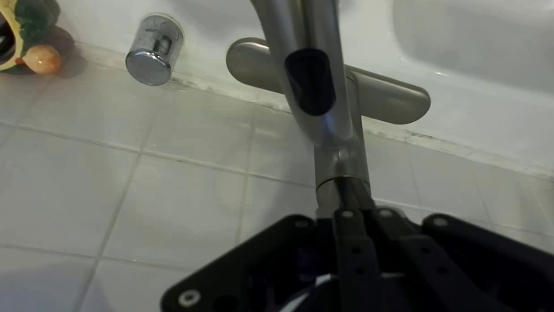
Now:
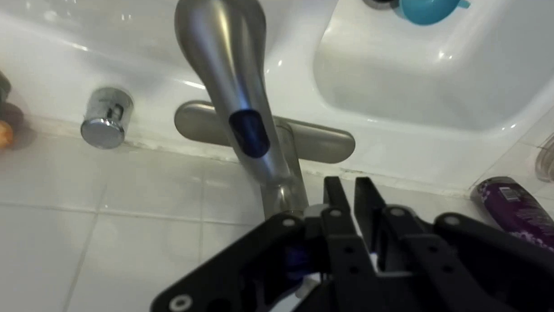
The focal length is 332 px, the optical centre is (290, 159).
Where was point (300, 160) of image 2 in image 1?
[363, 118]
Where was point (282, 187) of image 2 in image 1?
[340, 149]
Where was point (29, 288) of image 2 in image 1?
[71, 223]
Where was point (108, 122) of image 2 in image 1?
[154, 56]
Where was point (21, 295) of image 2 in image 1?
[63, 229]
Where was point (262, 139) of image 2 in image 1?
[325, 92]
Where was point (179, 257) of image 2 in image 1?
[220, 209]
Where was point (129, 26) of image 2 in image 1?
out of view
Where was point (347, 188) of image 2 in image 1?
[411, 154]
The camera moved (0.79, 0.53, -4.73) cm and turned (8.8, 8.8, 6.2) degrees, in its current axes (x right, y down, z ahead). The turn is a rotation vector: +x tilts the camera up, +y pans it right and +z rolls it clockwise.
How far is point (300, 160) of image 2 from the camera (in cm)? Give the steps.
In image 1: (363, 118)
Lens distortion: small
Without the rotation = (363, 118) rotated by (-8.8, -8.8, -6.2) degrees = (309, 165)
Shift in x = 309 − 300 = 9 px, too small to triangulate
Estimated depth ≈ 50.0 cm
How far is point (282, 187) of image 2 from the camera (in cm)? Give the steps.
In image 1: (340, 149)
Lens distortion: small
Without the rotation = (340, 149) rotated by (-8.8, -8.8, -6.2) degrees = (290, 197)
Shift in y = 197 − 187 = 10 px
Pixels from centre = 197 − 159 = 38 px
Depth = (focal length × move down − pixels from centre × move ahead) / shift = (332 × 0.53 − 38 × (-4.73)) / 10 = (175.96 − (-179.74)) / 10 = 355.7 / 10 = 35.6 cm
